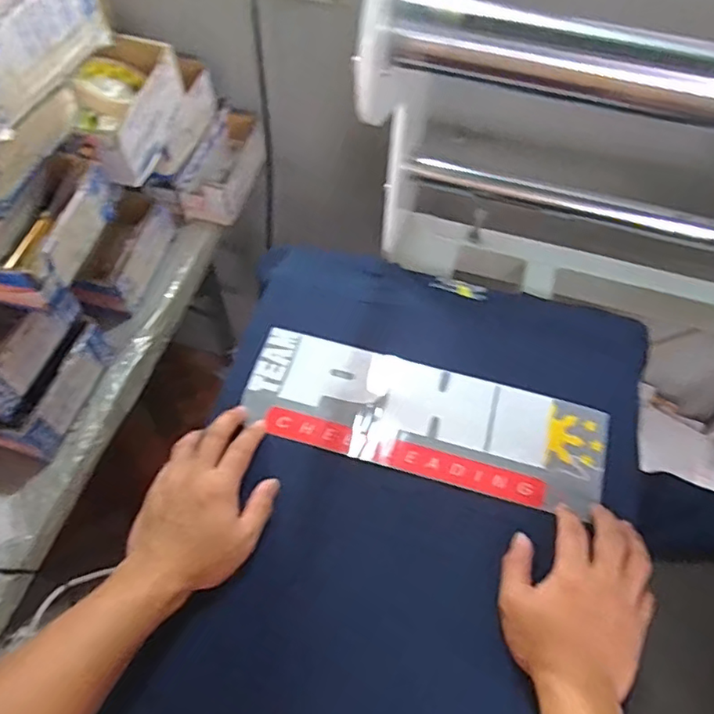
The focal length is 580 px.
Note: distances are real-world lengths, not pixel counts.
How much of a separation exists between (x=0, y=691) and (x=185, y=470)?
19.6cm

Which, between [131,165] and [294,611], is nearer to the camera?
[294,611]

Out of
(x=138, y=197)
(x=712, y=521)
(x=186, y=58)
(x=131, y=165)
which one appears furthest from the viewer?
(x=138, y=197)

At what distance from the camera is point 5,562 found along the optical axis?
24.49 inches

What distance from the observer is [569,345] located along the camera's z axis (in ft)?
2.094

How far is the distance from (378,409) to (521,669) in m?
0.248

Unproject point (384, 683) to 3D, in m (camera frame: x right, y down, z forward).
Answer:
(0.021, 0.248, 0.442)

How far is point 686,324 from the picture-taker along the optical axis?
3.404 ft

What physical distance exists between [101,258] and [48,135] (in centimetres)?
25.0

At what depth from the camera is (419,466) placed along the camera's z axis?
54.3 cm

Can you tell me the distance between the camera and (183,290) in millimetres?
837

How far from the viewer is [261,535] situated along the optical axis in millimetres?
493

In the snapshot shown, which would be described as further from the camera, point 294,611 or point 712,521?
point 712,521

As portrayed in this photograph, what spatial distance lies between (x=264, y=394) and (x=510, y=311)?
29.4cm

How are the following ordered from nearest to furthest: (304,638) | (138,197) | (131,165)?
(304,638) < (131,165) < (138,197)

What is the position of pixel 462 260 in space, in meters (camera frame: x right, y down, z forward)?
(0.150, -0.138, 0.831)

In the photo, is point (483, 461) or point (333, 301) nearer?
point (483, 461)

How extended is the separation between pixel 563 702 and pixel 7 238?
0.644 m

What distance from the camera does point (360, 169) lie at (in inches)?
37.59

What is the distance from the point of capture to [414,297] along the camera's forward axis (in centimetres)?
66.8

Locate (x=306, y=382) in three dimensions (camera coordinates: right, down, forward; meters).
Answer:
(-0.051, 0.026, 0.585)

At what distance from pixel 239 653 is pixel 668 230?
25.14 inches

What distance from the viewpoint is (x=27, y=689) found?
0.352m
